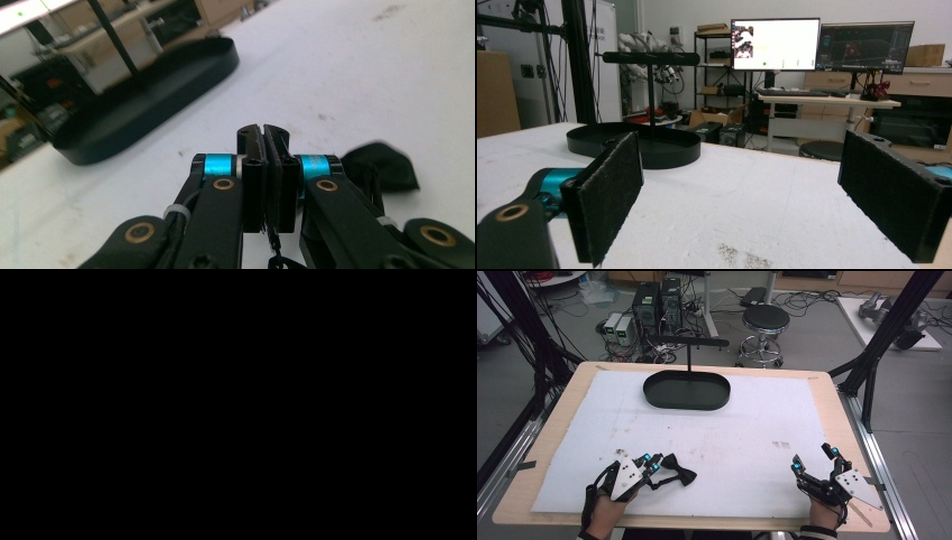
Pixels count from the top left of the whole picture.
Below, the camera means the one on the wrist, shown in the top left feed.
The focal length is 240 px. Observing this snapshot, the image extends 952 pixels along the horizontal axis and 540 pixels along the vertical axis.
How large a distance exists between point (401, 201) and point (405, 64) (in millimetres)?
164

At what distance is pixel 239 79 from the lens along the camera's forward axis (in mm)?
337

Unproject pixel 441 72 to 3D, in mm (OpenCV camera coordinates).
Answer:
(186, -57, 220)

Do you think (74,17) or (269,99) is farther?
(74,17)

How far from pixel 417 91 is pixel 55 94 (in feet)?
9.322

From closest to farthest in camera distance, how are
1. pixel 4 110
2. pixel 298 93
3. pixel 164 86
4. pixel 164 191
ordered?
pixel 164 191, pixel 298 93, pixel 164 86, pixel 4 110

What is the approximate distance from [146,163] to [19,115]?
242.5 cm

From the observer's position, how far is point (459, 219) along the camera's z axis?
0.131 meters

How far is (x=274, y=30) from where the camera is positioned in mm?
445

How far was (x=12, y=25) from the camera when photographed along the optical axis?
124.5 cm

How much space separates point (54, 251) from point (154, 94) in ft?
0.825

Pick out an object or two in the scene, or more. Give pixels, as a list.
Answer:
- black bow tie [381,168]

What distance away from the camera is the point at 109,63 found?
1709mm

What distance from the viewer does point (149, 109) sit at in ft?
0.962

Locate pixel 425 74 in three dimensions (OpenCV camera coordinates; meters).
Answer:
(0.175, -0.056, 0.225)

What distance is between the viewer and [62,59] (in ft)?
7.319

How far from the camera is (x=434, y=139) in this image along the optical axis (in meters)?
0.171

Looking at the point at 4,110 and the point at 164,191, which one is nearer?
the point at 164,191
